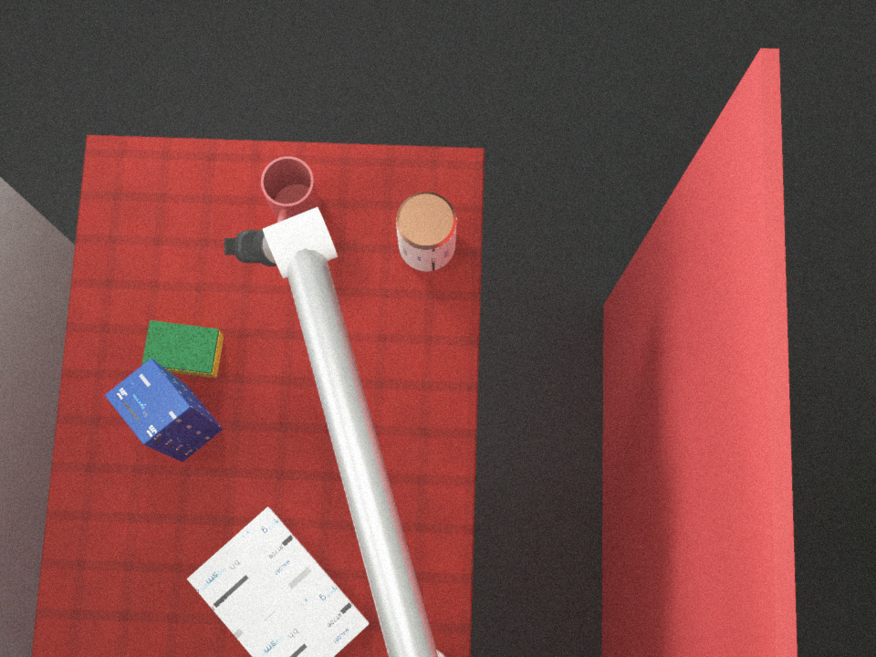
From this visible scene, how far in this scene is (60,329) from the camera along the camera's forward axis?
205.3 centimetres

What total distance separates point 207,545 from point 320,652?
194mm

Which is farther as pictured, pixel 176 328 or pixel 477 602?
pixel 477 602

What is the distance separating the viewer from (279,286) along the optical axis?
1.496m

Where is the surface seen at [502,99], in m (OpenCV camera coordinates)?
(0.142, -0.505, 2.526)

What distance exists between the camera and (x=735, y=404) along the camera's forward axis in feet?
4.280

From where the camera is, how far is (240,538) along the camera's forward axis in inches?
55.52

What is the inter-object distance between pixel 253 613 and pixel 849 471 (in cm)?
143.9

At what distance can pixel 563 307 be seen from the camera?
242.6 cm

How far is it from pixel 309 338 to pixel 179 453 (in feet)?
1.163

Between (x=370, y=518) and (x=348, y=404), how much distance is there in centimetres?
11.3

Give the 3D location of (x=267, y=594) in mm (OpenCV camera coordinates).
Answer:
(-207, 324, 1396)

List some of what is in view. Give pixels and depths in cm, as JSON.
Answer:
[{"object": "can", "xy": [426, 231], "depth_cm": 139.7}, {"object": "book", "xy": [276, 594], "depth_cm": 139.6}]

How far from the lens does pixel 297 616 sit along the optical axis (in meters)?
1.391

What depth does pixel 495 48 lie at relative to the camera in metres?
2.551

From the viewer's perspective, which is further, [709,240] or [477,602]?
[477,602]

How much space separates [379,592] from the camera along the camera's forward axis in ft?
3.430

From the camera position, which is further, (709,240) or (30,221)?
(30,221)
